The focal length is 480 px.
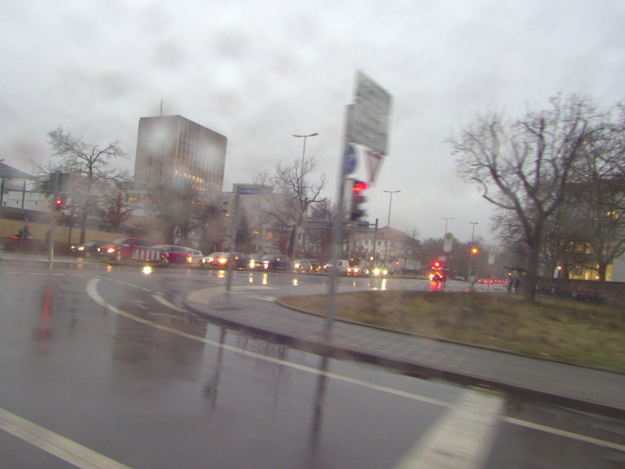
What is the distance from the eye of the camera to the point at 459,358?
30.4 ft

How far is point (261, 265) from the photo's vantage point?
44.4 meters

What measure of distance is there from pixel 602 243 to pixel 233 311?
53488mm

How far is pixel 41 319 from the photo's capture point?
8.11 metres

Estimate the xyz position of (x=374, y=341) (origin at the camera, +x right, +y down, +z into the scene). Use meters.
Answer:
(1.23, 2.10, 9.95)

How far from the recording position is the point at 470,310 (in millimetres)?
15644

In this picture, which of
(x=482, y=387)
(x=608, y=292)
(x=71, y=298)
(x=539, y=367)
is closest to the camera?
(x=482, y=387)

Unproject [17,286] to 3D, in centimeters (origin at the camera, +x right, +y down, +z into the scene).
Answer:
(-773, 129, 1194)

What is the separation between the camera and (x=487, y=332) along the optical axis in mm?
12243

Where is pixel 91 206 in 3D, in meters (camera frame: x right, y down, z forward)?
(-23.44, -2.89, 49.35)

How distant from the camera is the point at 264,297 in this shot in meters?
15.7

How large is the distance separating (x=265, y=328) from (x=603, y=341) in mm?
7943

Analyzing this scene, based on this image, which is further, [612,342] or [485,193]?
[485,193]

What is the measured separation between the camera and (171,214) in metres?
71.5

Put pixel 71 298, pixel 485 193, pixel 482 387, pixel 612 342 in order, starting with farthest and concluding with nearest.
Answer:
pixel 485 193 > pixel 612 342 > pixel 71 298 > pixel 482 387

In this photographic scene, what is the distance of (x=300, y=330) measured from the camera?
10.3m

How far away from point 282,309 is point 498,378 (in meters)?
6.52

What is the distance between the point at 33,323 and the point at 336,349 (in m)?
5.38

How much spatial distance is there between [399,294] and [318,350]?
11.3 meters

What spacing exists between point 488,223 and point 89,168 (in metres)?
49.4

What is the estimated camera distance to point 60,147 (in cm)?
4855

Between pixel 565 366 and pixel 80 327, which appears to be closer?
pixel 80 327
